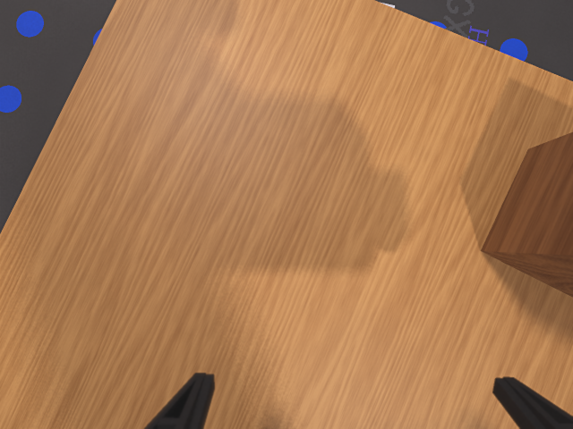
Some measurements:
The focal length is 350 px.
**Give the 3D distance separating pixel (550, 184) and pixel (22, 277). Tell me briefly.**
As the crow flies, pixel (550, 184) to pixel (22, 277) is 23.1 cm.

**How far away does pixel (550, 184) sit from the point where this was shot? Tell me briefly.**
Pixel (550, 184) appears at a camera distance of 13.9 cm.

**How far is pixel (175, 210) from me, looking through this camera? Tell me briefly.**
The z-distance from the camera to pixel (175, 210) is 16.6 cm.

